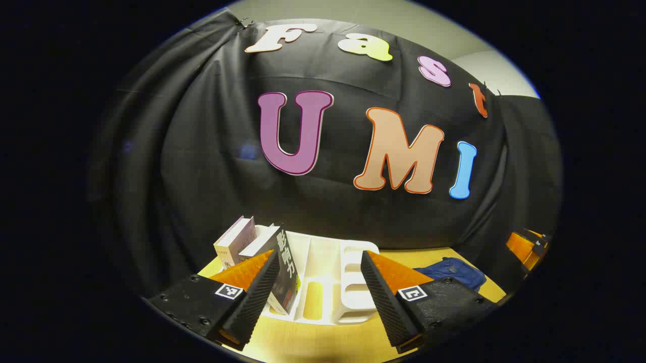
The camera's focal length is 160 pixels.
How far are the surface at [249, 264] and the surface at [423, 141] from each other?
~583 millimeters.

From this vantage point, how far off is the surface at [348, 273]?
~314 millimeters.

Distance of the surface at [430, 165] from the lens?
~476 millimeters.

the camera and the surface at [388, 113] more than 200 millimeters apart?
Yes.

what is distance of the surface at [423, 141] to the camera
~457 millimeters.

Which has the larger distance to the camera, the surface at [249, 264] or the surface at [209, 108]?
The surface at [209, 108].

